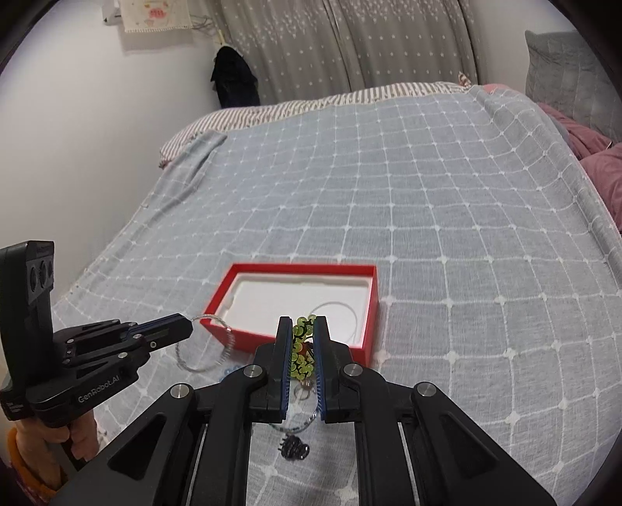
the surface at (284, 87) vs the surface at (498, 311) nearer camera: surface at (498, 311)
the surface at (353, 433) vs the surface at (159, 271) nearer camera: surface at (353, 433)
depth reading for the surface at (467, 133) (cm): 46.6
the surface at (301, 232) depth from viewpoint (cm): 41.0
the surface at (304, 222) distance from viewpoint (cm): 43.0
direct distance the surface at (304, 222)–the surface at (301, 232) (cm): 2.9
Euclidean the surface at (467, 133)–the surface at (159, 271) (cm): 84.5
